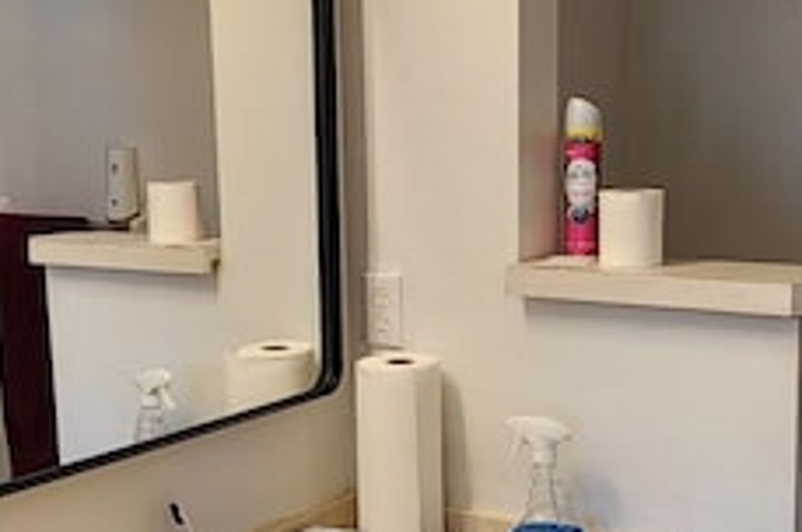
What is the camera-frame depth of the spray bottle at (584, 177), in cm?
189.8
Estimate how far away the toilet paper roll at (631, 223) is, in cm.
183.0
